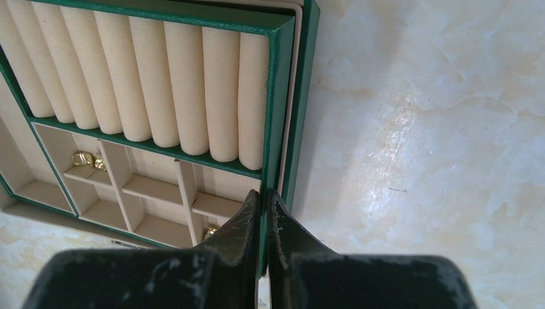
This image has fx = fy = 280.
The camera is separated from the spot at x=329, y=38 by 7.1 inches.
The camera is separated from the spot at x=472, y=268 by 8.7 inches.
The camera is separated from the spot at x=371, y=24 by 6.7 inches.
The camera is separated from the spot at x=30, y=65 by 5.7 inches.
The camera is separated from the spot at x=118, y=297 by 1.2 inches.
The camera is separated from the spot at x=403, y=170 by 7.9 inches.
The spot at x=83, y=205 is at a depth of 8.1 inches.
